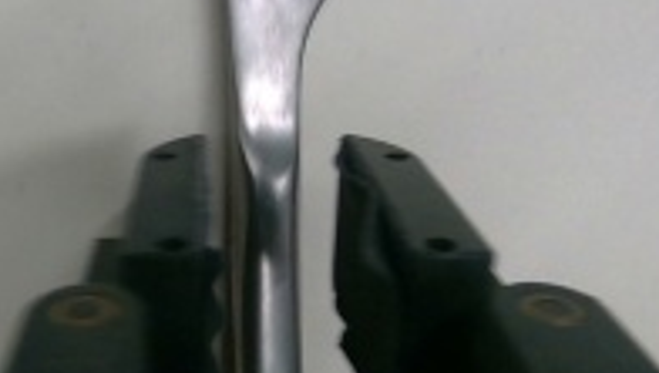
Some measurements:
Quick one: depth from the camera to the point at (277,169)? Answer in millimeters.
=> 105 mm
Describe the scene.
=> Two dark gripper fingers reach in from the bottom of the view, one on each side of a shiny metal object. The object has a narrow shaft that widens towards the top, and it looks like a piece of cutlery. Behind it is a plain, pale surface.
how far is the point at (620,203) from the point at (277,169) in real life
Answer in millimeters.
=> 87 mm
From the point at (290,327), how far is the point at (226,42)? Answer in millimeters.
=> 43 mm
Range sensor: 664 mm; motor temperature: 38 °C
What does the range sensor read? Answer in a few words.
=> 664 mm
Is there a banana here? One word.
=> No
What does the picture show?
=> A shiny metal object, possibly a piece of cutlery, lies between two dark gripper fingers against a pale surface.
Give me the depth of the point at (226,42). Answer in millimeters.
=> 104 mm
